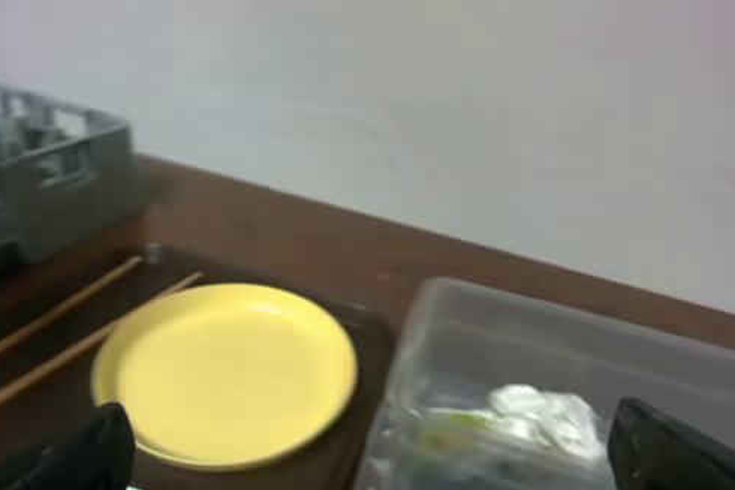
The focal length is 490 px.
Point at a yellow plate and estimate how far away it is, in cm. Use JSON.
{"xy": [223, 366], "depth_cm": 38.0}
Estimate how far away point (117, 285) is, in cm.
44.8
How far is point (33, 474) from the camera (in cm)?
6.9
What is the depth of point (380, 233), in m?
0.604
